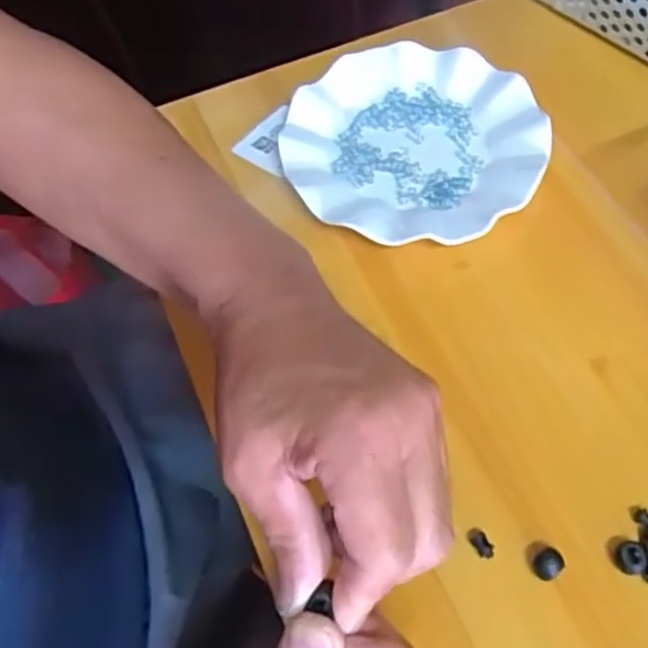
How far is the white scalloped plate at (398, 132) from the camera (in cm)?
51.8
